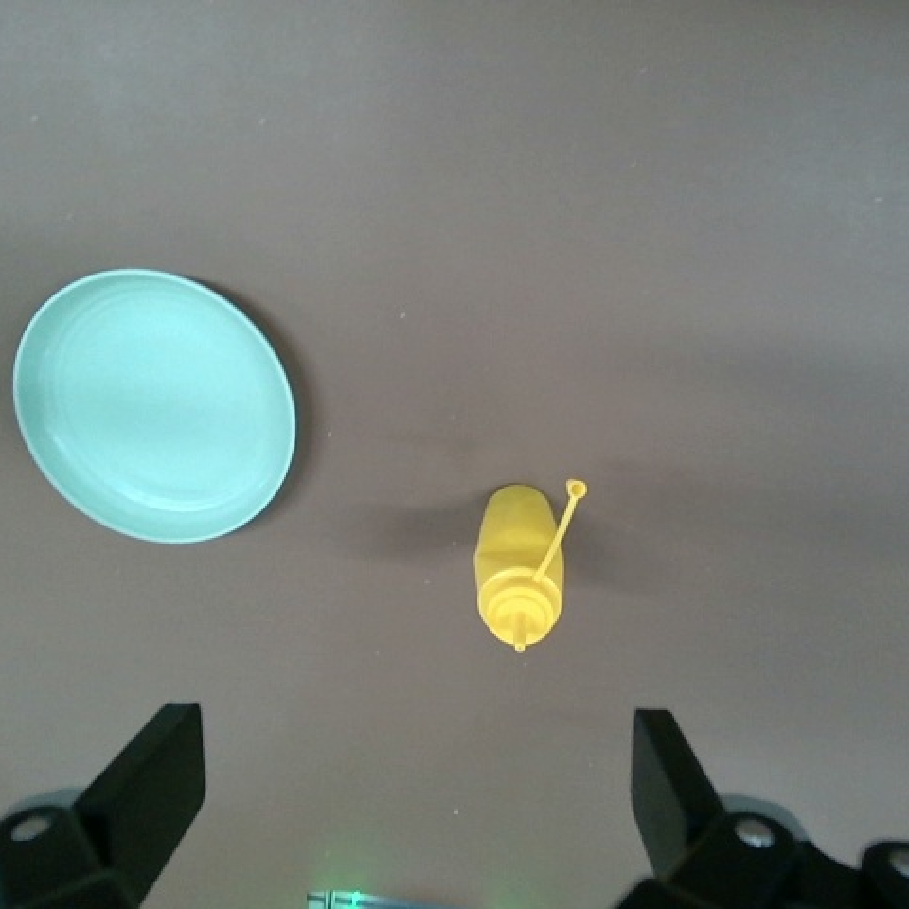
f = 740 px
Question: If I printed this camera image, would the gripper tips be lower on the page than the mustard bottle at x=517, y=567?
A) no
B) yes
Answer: B) yes

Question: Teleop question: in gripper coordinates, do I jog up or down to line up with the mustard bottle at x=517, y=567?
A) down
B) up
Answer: A) down

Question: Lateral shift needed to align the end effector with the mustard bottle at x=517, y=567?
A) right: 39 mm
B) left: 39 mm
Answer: A) right: 39 mm

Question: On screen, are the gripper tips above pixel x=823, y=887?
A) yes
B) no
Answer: A) yes

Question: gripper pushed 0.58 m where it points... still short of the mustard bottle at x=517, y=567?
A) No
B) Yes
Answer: A) No

